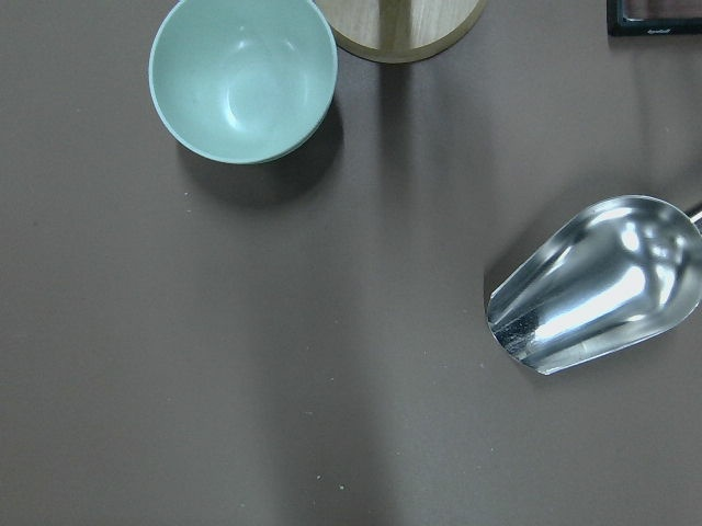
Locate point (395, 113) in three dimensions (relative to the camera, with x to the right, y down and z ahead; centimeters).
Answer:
(3.4, -11.7, 40.0)

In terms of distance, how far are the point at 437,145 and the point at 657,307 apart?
0.196 metres

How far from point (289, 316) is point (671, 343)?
11.32 inches

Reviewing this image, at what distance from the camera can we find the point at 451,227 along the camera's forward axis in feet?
1.287

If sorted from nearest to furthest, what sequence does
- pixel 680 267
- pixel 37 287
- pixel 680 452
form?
1. pixel 680 267
2. pixel 680 452
3. pixel 37 287

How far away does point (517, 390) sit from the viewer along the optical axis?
0.383 m

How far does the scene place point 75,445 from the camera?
411mm

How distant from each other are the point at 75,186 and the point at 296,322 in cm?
21.7

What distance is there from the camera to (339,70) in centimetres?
40.6

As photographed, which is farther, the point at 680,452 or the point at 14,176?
the point at 14,176

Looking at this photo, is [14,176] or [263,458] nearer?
[263,458]

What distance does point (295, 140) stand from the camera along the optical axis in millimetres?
353

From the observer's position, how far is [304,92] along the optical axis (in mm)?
395

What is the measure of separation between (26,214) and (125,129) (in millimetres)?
110

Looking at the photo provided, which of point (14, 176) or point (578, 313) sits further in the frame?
point (14, 176)

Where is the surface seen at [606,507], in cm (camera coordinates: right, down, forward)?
(18.7, 18.3, 37.4)

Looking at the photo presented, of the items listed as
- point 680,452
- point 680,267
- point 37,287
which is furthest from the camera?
point 37,287

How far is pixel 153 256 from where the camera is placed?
412 mm

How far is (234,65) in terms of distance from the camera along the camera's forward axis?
40.2 centimetres

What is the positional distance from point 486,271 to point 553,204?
7.2 cm

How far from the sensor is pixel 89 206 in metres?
0.418

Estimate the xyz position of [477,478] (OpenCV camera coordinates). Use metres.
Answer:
(0.094, 0.164, 0.383)

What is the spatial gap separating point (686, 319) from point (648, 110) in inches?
6.28
